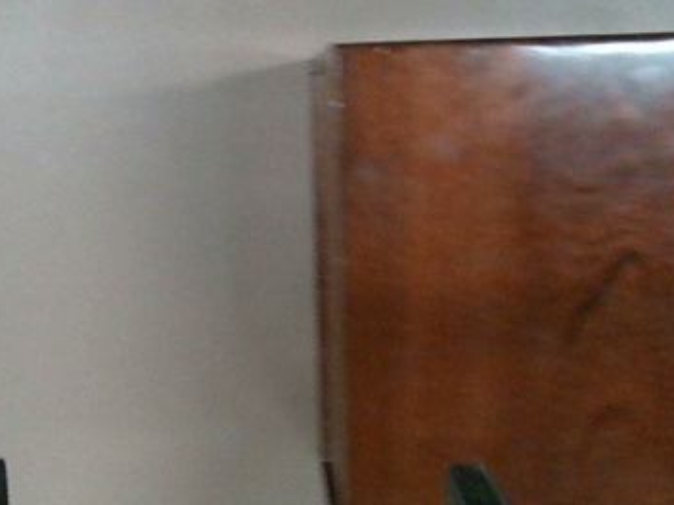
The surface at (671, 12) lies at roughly 60.3 cm from the camera.
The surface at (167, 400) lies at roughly 62.9 cm from the camera.
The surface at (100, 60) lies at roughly 56.6 cm from the camera.
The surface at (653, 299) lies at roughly 42.2 cm from the camera.
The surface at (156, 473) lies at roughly 64.1 cm from the camera.
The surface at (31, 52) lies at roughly 56.0 cm from the camera.
